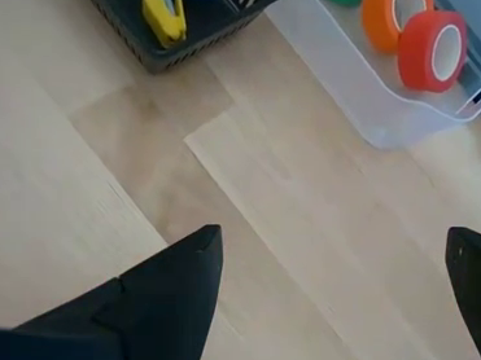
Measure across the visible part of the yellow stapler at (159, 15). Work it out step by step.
Real size: about 2.5 cm
Opposite edges: (145, 17), (183, 12)
Apparent size = sqrt((183 - 145)^2 + (17 - 12)^2) = 38 px
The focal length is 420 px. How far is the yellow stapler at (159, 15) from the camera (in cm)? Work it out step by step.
Depth = focal length * real size / apparent size = 420 * 2.5 / 38 = 27.6 cm
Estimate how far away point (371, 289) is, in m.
0.295
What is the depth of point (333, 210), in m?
0.301
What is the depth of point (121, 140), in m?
0.257
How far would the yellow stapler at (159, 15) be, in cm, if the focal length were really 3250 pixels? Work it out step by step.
Depth = focal length * real size / apparent size = 3250 * 2.5 / 38 = 213.8 cm
